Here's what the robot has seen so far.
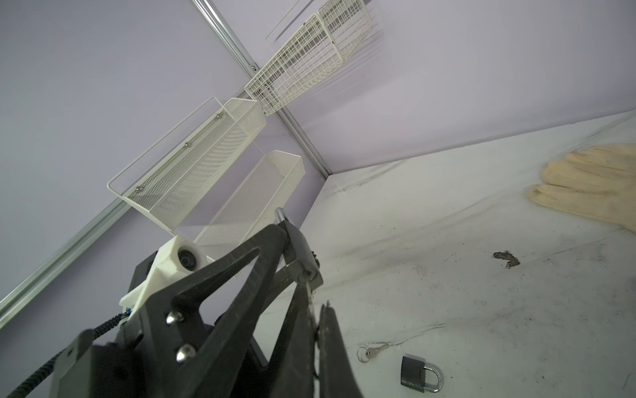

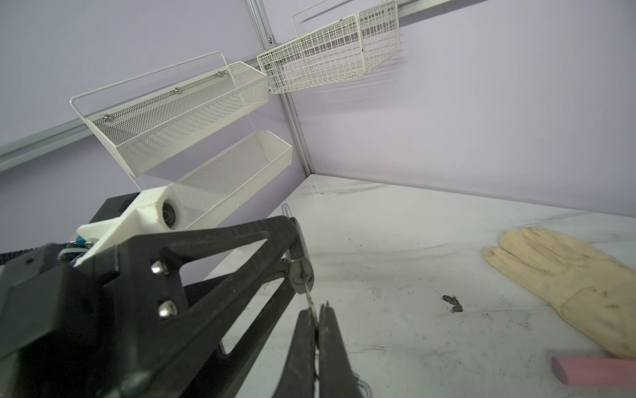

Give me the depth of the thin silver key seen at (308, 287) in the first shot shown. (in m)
About 0.128 metres from the camera.
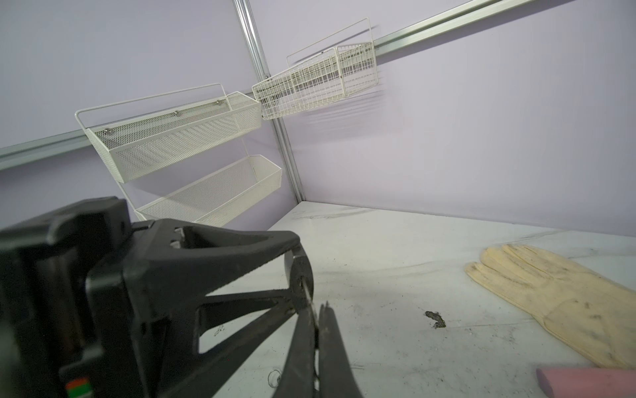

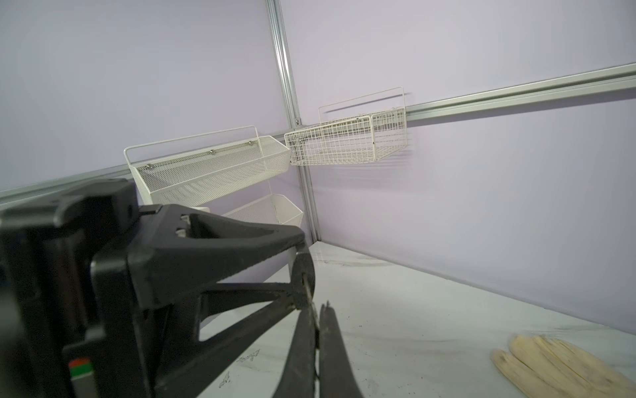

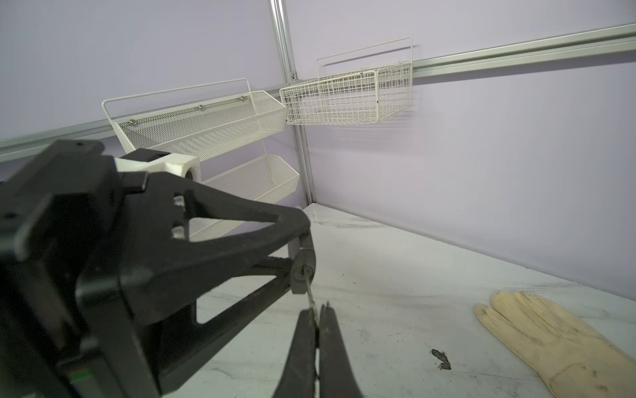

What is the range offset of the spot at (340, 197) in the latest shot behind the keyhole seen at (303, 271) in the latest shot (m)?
It's 0.679 metres farther away.
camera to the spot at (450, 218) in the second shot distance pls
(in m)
Somewhere near 0.494 metres.
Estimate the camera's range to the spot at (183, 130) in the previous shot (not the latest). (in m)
Looks like 0.545 metres.
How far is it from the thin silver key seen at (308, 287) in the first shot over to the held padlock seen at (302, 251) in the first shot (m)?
I get 0.021 metres.
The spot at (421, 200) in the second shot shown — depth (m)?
I'd say 0.564 metres.
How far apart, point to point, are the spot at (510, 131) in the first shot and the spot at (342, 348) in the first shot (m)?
About 0.607 metres.
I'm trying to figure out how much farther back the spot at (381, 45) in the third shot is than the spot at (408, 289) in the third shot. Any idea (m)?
0.074 metres.
